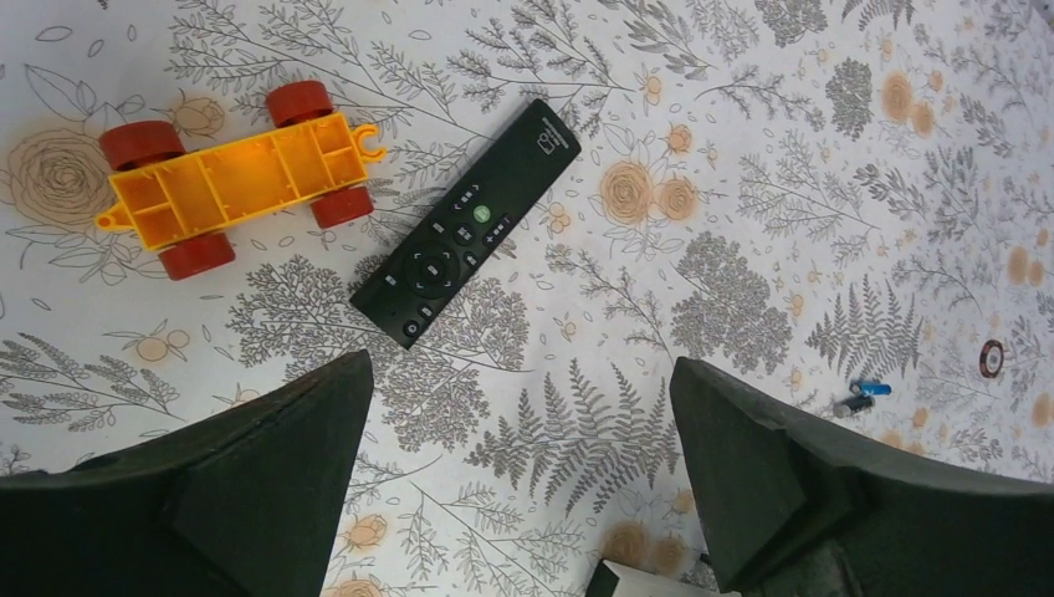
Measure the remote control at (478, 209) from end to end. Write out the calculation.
Physical size ≈ 15.0 cm
Edge pixels: (378, 325), (559, 118)
Size in the image = √((559 - 378)² + (325 - 118)²) = 275 px
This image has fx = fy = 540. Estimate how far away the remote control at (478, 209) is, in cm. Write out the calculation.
Depth = focal length · physical size / size in the image = 540 · 15.0 / 275 = 29.5 cm
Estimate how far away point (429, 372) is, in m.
0.294
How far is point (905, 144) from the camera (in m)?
0.457
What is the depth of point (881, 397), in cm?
47.2
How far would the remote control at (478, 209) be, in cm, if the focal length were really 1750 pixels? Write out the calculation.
Depth = focal length · physical size / size in the image = 1750 · 15.0 / 275 = 95.5 cm
